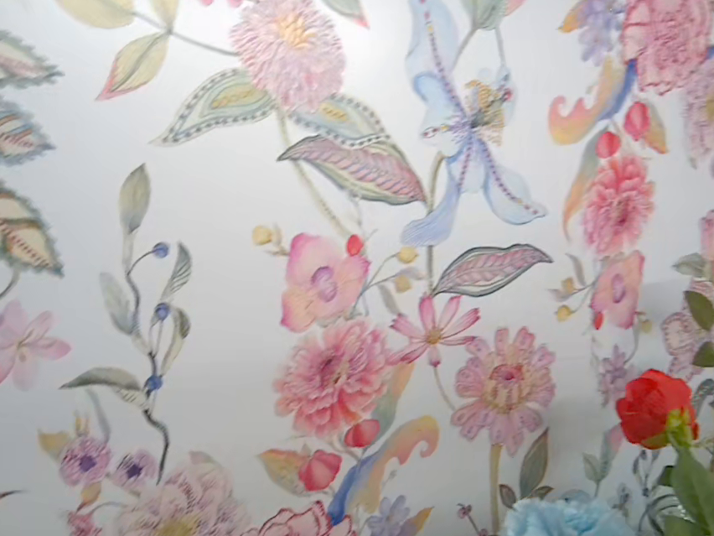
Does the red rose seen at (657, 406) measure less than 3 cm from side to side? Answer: No
